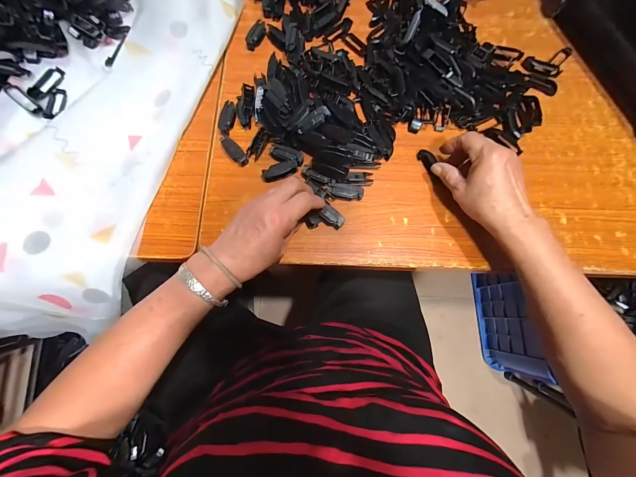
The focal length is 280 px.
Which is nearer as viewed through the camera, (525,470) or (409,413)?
(409,413)

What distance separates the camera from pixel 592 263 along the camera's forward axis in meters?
0.369

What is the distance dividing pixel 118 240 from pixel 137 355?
0.176 meters

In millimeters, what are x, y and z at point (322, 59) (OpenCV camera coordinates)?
(7, -275, 437)

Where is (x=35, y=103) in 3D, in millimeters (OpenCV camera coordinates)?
(-391, -187, 394)

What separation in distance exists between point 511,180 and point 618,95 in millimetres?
309

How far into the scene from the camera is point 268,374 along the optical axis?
336 millimetres

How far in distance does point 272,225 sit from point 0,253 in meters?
0.362

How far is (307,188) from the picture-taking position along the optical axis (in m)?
0.347

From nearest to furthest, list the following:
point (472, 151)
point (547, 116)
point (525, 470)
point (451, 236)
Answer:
point (472, 151)
point (451, 236)
point (547, 116)
point (525, 470)

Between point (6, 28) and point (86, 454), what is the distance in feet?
1.785

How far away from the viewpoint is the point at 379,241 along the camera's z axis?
1.253 ft

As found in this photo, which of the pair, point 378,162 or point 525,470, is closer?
point 378,162

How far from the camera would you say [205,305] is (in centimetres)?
29.3

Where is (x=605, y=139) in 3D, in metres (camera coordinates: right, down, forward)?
(0.421, -0.144, 0.417)

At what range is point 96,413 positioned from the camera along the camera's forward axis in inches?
9.66

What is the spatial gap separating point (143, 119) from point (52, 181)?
5.66 inches

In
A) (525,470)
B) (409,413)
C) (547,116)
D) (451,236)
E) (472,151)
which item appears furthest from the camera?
(525,470)

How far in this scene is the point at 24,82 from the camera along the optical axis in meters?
0.392

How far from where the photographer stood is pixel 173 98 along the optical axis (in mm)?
419

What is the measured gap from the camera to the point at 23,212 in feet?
1.196

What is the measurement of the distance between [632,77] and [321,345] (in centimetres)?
58.2
